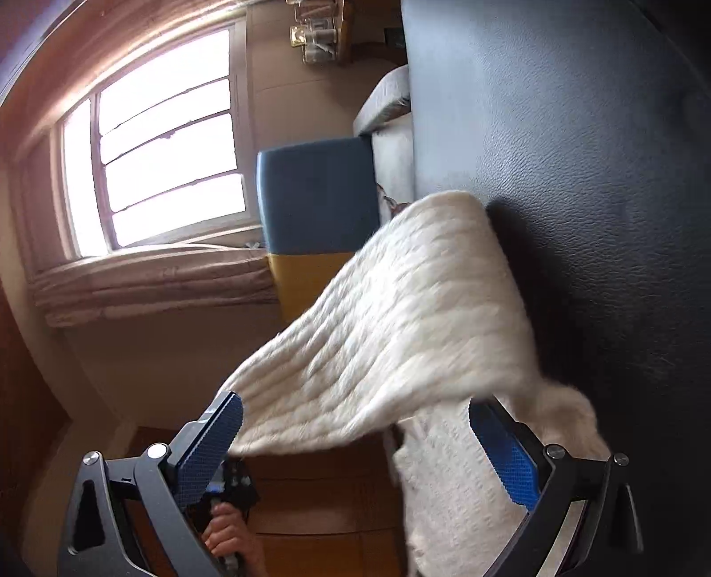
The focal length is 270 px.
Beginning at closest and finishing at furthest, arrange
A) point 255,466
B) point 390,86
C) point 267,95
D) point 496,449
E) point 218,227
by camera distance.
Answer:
point 496,449
point 390,86
point 267,95
point 218,227
point 255,466

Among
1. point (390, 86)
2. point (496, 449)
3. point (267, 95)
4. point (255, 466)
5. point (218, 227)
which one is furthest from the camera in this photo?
point (255, 466)

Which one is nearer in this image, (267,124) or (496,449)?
(496,449)

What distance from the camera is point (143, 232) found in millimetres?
1148

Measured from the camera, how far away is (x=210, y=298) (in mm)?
1102

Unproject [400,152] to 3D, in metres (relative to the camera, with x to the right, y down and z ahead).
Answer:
(0.107, -0.359, 0.550)

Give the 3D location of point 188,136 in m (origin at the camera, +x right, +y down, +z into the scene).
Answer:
(-0.800, -0.836, 0.954)

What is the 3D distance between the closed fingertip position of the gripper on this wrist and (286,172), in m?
0.88

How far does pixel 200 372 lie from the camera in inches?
57.95

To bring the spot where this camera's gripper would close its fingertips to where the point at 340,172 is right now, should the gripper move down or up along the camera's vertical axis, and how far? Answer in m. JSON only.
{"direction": "up", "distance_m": 0.467}

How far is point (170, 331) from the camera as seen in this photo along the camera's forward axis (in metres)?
1.33

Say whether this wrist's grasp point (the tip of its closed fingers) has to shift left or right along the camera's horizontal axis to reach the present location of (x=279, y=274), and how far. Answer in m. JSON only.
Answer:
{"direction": "left", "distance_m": 0.284}

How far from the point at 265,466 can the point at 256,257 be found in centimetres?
137.1

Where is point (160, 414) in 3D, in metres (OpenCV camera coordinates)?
(-1.548, 0.847, 1.673)

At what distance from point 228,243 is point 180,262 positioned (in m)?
0.24

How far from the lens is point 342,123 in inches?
36.60

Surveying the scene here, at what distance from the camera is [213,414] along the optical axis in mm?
87

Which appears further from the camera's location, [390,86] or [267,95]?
[267,95]

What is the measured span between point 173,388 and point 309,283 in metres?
1.36

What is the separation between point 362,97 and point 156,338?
1.68 metres

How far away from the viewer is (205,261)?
3.366 ft

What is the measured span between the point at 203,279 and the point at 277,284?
33.5 centimetres

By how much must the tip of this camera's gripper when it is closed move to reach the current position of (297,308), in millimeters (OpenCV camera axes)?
(-223, -37, 936)

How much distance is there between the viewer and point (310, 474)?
1.50 metres

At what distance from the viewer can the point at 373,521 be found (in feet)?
3.85

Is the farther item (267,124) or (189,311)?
(189,311)

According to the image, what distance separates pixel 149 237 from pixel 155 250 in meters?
0.27
